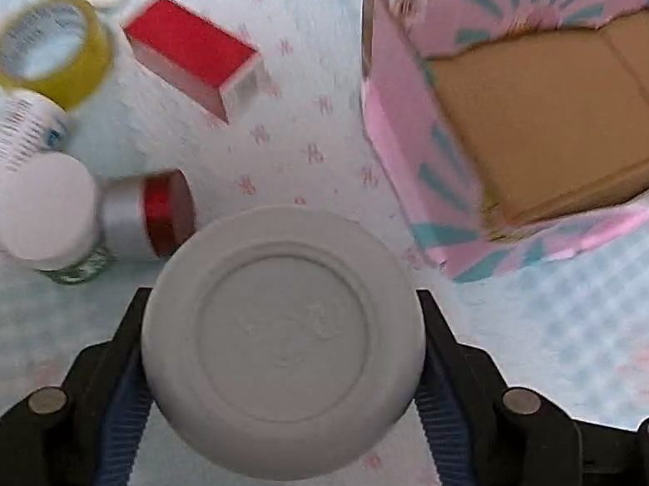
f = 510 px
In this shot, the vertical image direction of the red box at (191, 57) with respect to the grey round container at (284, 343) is up.
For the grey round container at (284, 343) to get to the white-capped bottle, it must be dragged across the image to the left.
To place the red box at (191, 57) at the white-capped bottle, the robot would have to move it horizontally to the left in the image.
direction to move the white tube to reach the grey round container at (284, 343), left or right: right
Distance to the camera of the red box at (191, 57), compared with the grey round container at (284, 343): farther.
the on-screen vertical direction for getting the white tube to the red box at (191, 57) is up
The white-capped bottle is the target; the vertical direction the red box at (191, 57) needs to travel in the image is down.
